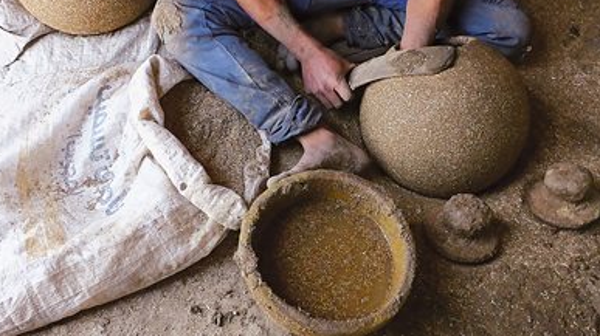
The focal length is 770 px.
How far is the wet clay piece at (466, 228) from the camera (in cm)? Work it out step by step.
Edges: (425, 228), (498, 228)
Physical size ≈ 19.9 cm
Size in the image = 498 - 425 = 73 px
Depth = focal length × physical size / size in the image = 770 × 19.9 / 73 = 209.9 cm
